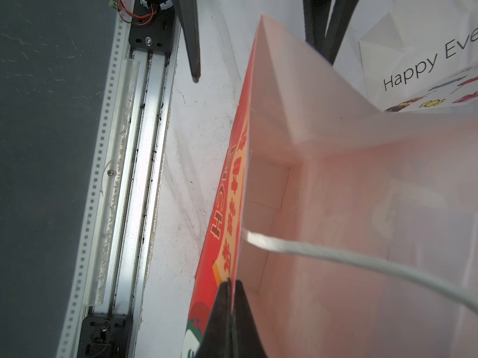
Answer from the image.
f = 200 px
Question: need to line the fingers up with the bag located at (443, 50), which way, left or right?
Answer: Right

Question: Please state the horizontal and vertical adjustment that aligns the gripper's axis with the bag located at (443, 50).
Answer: 11.0 inches right / 4.4 inches up

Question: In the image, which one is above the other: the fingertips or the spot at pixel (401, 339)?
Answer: The fingertips

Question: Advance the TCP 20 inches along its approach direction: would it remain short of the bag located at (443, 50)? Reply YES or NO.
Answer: NO

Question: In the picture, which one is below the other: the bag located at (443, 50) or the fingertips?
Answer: The fingertips

